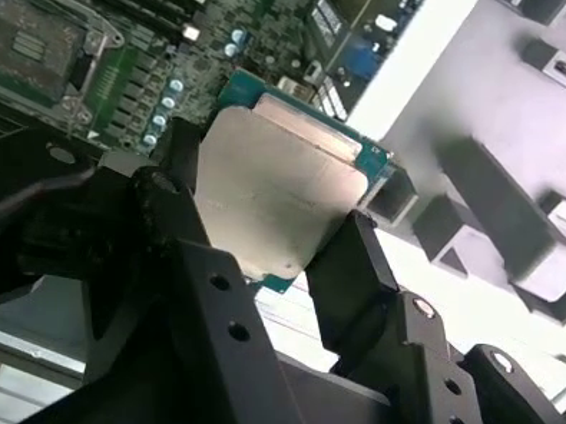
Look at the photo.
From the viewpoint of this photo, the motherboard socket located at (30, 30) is thirty-three centimetres away.
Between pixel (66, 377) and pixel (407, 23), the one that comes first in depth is pixel (407, 23).
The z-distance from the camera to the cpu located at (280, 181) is fourteen centimetres.
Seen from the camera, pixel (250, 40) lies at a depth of thirty-five centimetres.
